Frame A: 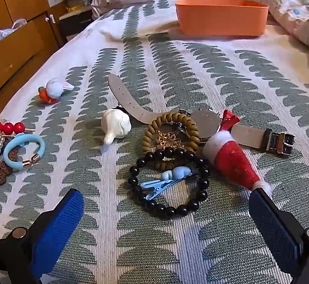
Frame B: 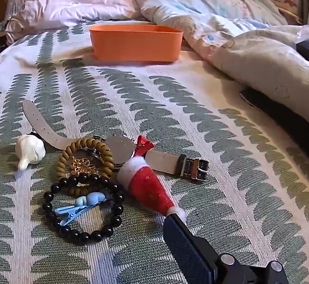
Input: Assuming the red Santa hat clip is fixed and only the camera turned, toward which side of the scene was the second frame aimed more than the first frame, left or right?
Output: Right.
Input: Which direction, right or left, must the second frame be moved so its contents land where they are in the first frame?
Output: Right.
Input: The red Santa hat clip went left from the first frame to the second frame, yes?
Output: Yes.
